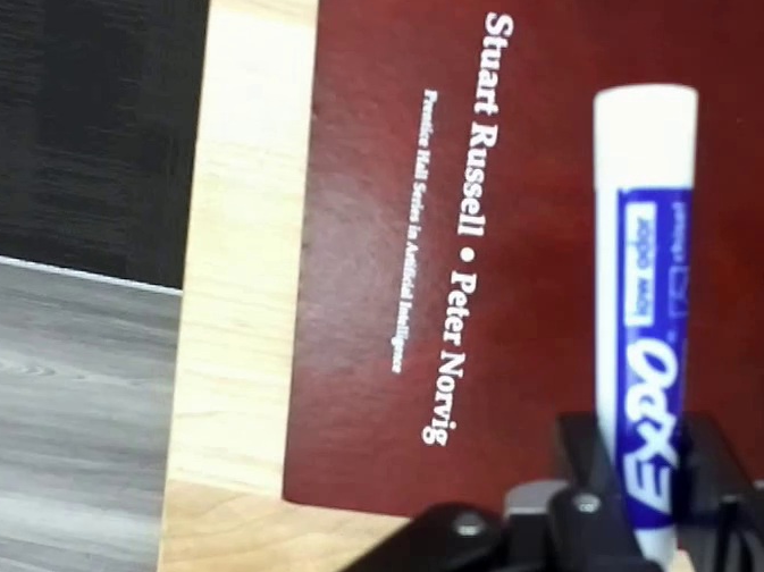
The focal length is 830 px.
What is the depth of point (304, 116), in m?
0.28
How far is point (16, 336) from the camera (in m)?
1.21
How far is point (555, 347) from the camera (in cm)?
27.0
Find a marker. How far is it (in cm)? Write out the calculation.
Position in the image: (646, 115)
Endpoints: (595, 327), (686, 327)
Size in pixels = 686 - 595 = 91 px
Real size ≈ 1.7 cm
Distance from the camera = focal length · real size / size in pixels = 830 · 1.7 / 91 = 15.5 cm
